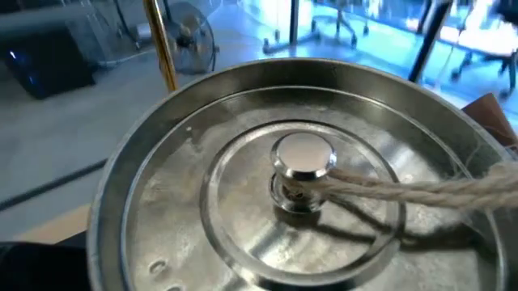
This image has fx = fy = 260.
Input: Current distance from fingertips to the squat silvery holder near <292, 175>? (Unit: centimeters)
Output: 1.9
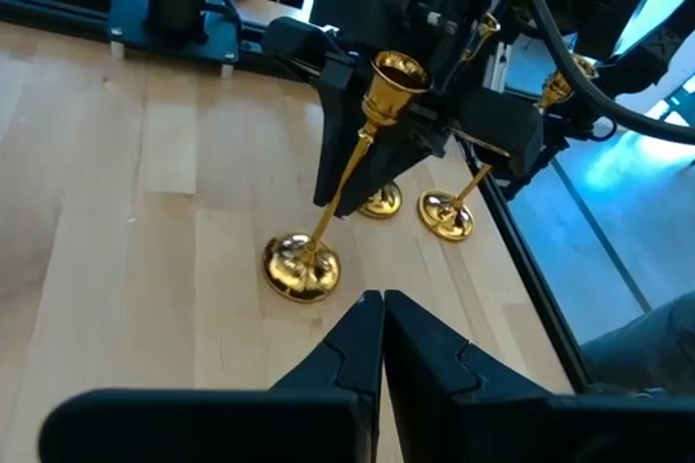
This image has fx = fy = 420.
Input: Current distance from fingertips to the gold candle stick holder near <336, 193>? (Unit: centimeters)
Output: 17.0
